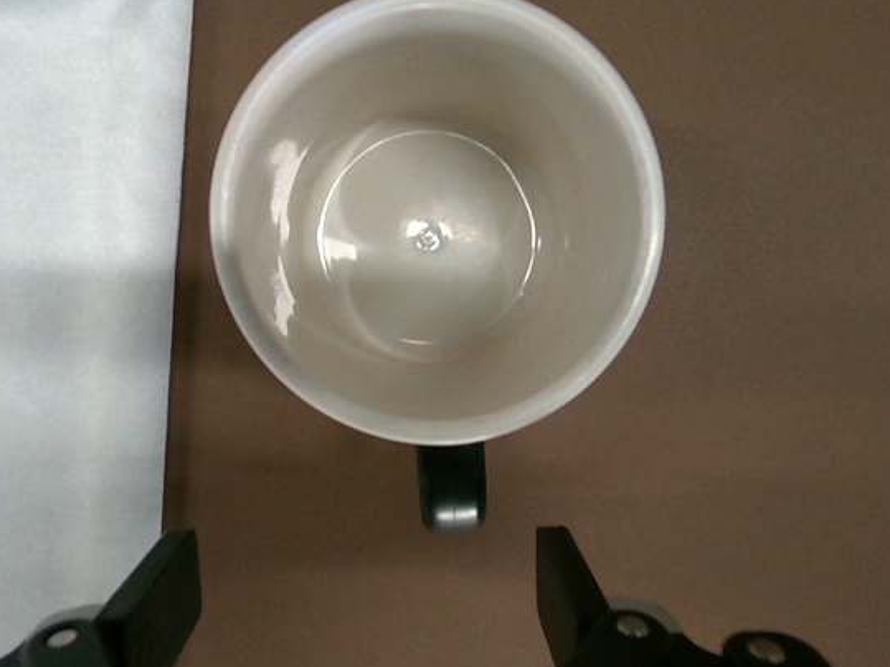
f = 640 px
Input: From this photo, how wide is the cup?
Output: 10.3 cm
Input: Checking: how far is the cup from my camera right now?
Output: 19.5 cm
